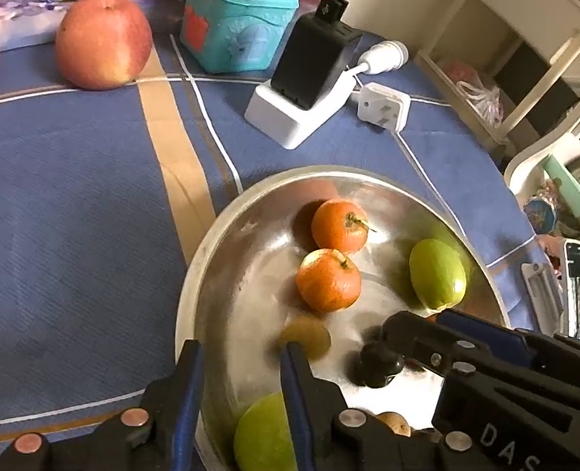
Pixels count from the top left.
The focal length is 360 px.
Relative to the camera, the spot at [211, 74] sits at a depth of 11.3 in.
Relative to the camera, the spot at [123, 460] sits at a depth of 2.1 in.
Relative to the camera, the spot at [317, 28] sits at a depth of 8.1 in.
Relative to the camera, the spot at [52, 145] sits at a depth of 7.4 in.
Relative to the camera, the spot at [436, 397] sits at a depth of 8.3 in.
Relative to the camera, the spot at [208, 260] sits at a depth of 6.3 in.
